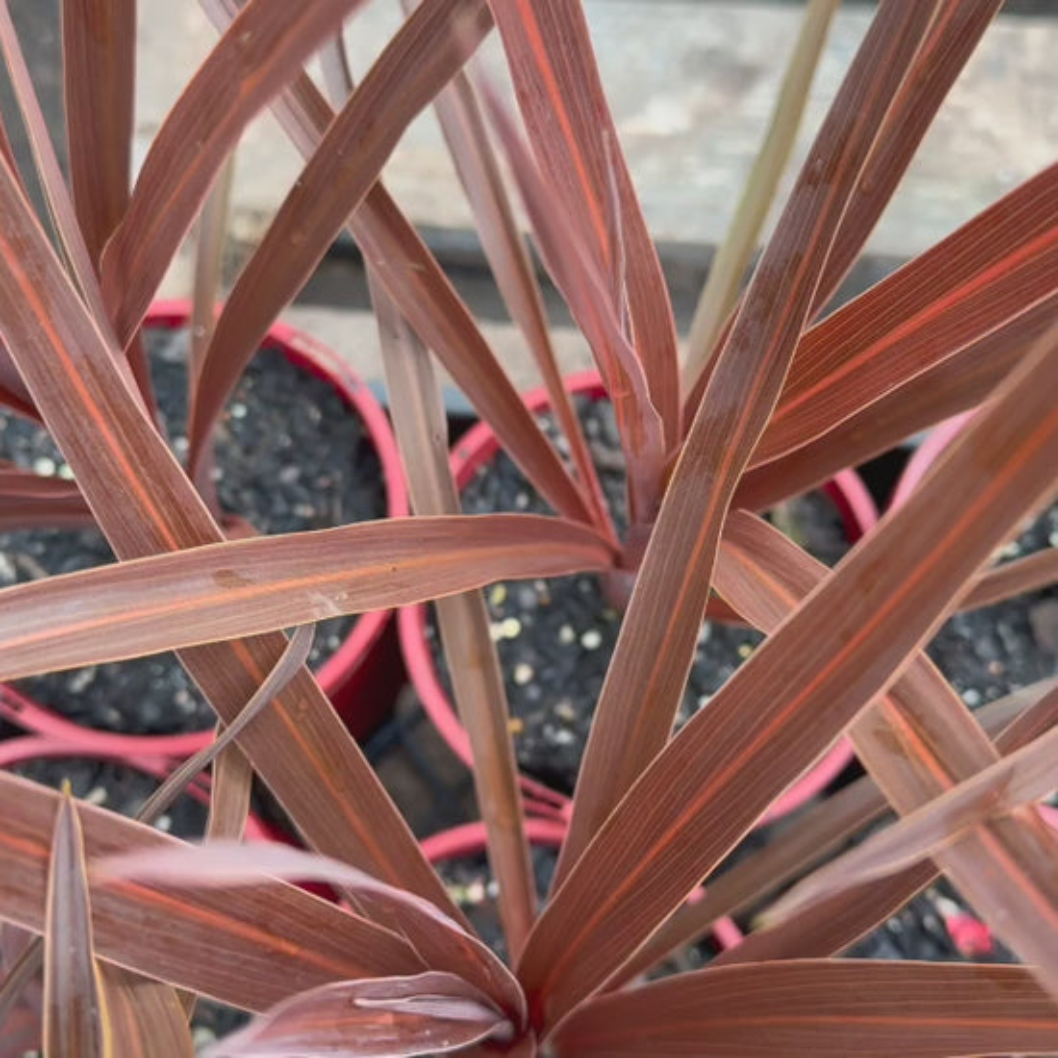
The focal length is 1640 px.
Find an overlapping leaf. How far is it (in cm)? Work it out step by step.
Pixel: (462, 620)
Endpoints: (370, 279), (520, 949)
Size in the image = √((520 − 370)² + (949 − 279)²) = 687 px
Physical size ≈ 24.0 cm
Distance from the camera = focal length × physical size ÷ size in the image = 1640 × 24.0 ÷ 687 = 57.3 cm
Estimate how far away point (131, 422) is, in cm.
48.0
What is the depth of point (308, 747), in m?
0.497
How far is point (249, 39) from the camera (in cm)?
49.0
